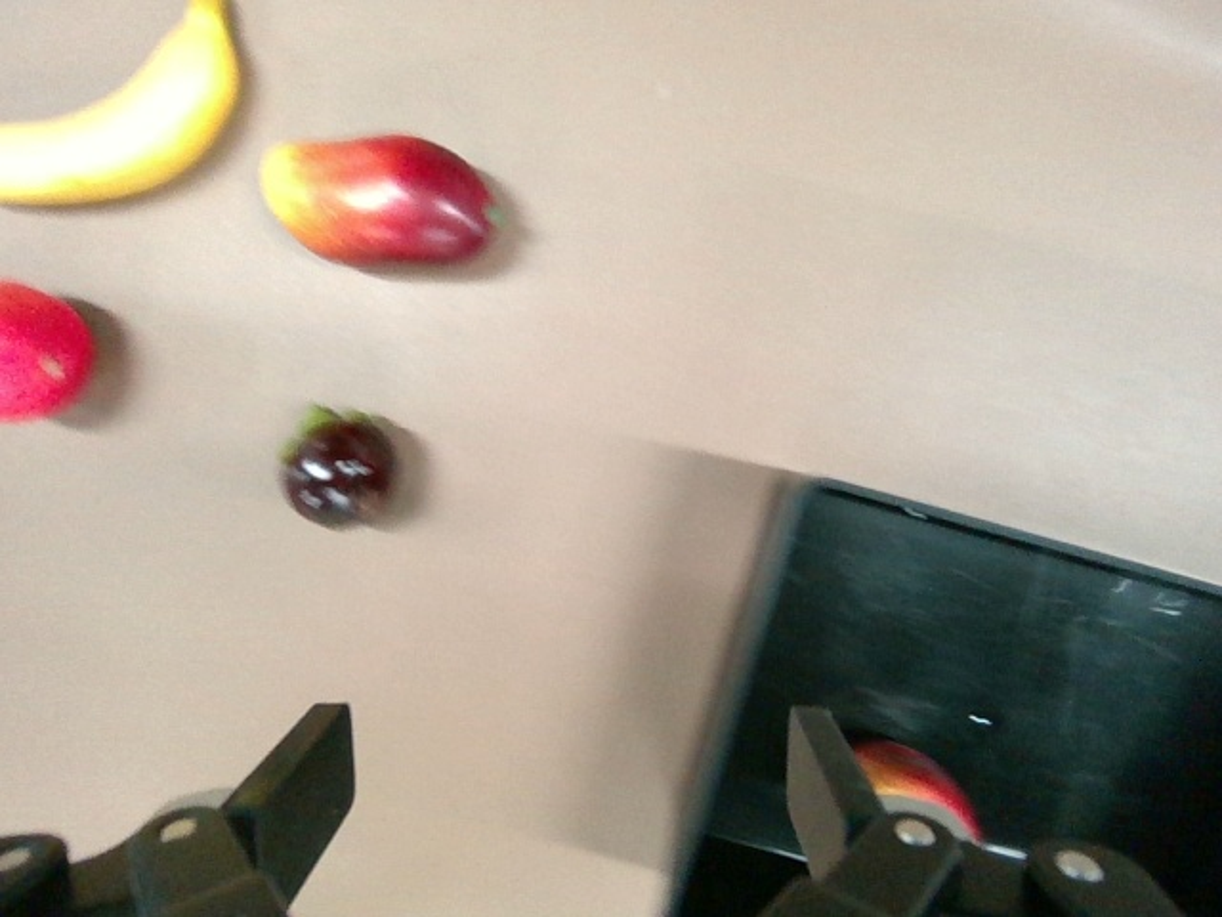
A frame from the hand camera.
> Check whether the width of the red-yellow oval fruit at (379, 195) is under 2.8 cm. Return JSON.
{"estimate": false}
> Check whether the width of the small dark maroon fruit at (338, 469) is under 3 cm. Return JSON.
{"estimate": false}
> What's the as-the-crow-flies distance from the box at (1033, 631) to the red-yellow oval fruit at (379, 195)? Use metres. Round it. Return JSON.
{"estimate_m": 0.42}
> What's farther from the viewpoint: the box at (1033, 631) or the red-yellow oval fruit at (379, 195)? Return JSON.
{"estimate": "box"}
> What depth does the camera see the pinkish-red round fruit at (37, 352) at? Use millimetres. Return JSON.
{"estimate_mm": 384}
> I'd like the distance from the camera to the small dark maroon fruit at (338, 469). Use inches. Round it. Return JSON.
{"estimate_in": 15}
